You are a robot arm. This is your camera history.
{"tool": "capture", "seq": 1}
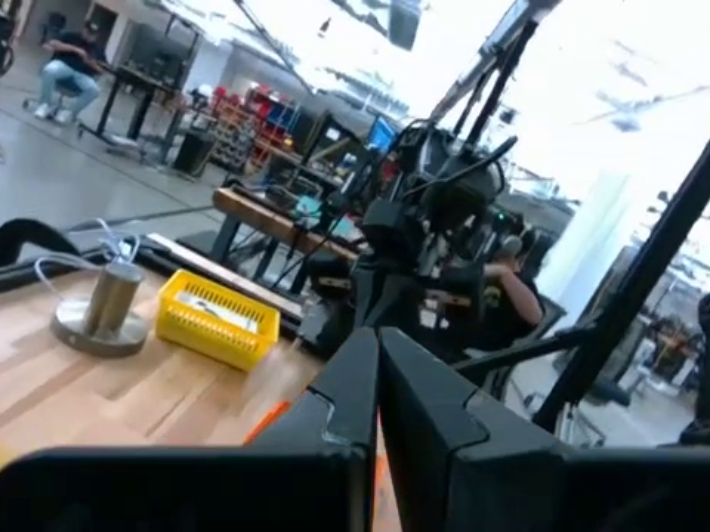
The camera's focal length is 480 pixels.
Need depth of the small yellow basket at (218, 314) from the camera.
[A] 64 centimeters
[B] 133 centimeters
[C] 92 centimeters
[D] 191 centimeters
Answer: [A] 64 centimeters
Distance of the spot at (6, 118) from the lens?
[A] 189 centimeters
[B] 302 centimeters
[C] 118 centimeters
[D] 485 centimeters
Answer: [D] 485 centimeters
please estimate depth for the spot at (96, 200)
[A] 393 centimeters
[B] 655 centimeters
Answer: [A] 393 centimeters
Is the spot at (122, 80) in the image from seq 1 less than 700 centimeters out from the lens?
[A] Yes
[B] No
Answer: [A] Yes
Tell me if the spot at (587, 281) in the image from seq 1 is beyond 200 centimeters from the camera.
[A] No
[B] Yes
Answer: [B] Yes
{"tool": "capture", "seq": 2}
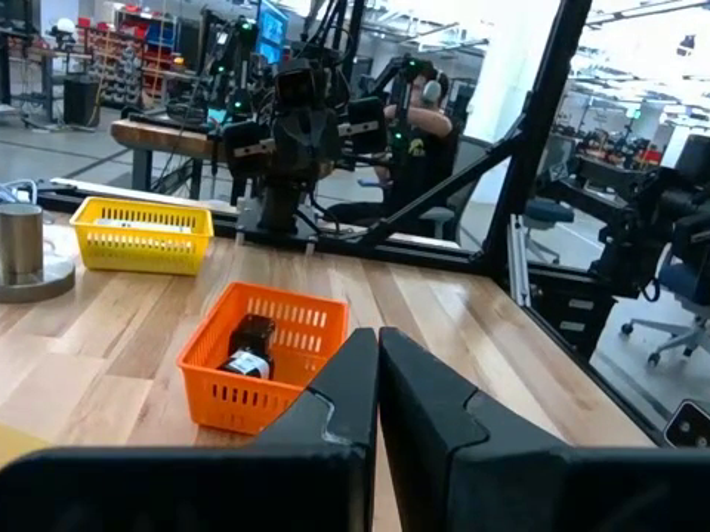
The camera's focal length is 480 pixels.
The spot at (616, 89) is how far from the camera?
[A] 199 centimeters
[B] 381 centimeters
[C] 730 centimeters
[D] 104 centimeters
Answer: [B] 381 centimeters
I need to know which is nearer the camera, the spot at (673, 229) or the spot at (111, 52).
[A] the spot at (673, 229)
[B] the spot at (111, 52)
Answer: [A] the spot at (673, 229)
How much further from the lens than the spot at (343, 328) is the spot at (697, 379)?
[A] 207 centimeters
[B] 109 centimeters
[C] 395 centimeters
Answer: [A] 207 centimeters
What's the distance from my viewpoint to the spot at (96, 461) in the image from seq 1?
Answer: 3 centimeters.
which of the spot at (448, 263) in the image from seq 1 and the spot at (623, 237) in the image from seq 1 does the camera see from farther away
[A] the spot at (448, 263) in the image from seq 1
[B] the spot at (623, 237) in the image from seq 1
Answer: [B] the spot at (623, 237) in the image from seq 1
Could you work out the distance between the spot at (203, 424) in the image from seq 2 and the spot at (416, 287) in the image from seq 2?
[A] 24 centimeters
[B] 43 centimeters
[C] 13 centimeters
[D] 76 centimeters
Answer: [B] 43 centimeters
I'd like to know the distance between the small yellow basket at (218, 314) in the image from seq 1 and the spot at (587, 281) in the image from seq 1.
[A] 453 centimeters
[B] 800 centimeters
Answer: [A] 453 centimeters
